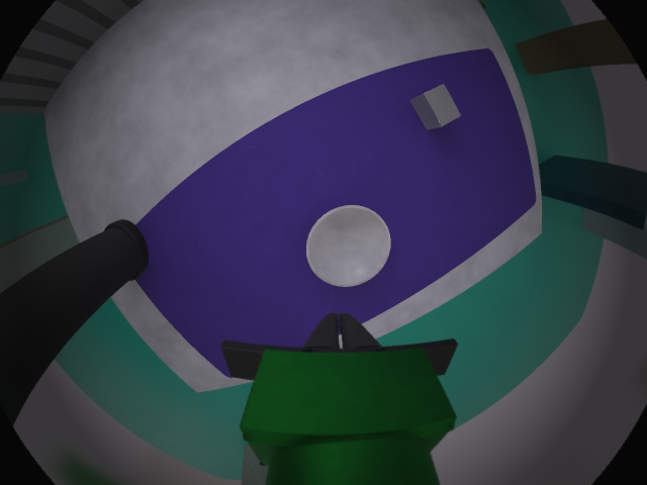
The real-world distance between the block at 436,107 and the bowl at 348,246 is approximately 20.2 cm.
The distance between the lens and the block at 436,107 is 20.2 cm.
The real-world distance between point 229,236 and point 207,217 is approximately 3.7 cm.
The actual distance between point 169,210 and point 468,277 is close to 46.9 cm.
The actual distance between point 333,103 and point 499,108 is close to 28.1 cm.
The z-distance from the camera to the bowl at 348,246 is 27.9 cm.
From the viewpoint of this photo, point 468,277 is 33.0 cm away.
Point 207,217 sits 25.0 cm from the camera.
